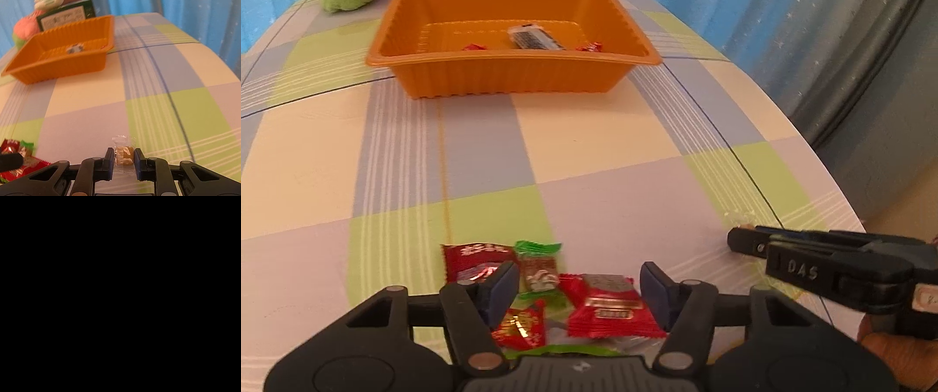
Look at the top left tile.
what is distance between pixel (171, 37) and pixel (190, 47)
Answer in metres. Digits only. 0.076
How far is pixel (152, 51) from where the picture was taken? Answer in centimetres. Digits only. 35.4
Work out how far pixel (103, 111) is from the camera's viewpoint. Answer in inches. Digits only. 9.4
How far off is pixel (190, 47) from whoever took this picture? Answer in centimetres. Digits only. 35.5
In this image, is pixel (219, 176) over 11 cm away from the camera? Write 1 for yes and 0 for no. 0
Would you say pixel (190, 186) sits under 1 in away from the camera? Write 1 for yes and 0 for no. 0
